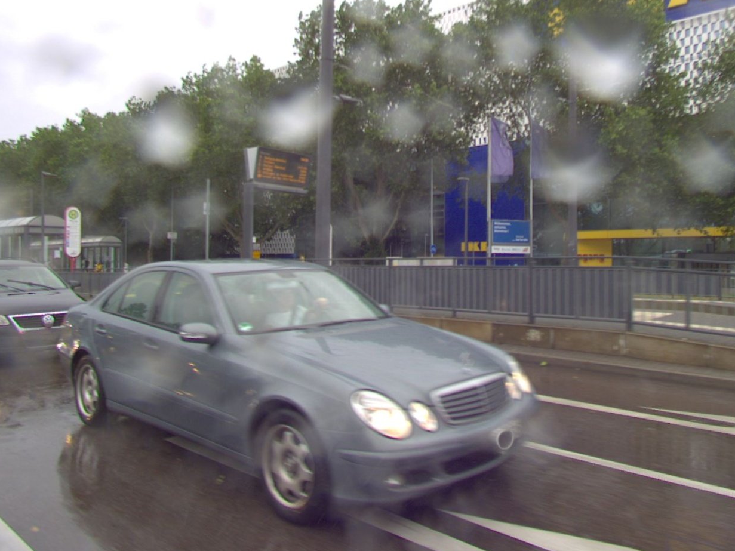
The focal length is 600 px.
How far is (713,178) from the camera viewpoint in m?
32.9

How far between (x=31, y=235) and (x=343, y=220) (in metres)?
37.9

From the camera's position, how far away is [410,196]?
41.4 m

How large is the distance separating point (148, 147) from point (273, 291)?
4876 cm

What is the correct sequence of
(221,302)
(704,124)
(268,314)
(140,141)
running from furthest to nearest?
1. (140,141)
2. (704,124)
3. (268,314)
4. (221,302)

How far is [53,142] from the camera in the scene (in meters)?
68.4

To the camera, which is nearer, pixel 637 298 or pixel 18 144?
pixel 637 298

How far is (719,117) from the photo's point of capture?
35613 millimetres

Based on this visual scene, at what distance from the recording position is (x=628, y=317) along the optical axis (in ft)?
25.0

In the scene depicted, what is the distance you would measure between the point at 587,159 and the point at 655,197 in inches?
261

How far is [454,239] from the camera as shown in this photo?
7059 cm

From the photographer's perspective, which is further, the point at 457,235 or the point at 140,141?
the point at 457,235

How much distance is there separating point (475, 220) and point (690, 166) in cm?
3379

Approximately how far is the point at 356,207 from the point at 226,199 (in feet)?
41.3

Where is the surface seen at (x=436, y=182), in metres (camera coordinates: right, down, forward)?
(5.23, -6.80, 44.44)

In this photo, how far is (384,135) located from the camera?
3492 cm

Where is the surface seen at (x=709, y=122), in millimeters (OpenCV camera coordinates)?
(21156, -9215, 35389)

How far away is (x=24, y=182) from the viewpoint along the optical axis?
72237 millimetres

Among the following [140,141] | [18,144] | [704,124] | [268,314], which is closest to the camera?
[268,314]

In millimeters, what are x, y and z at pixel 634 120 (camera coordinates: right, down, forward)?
(14784, -8344, 31878)

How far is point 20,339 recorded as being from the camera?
8.41 metres

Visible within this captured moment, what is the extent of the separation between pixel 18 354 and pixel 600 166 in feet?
114
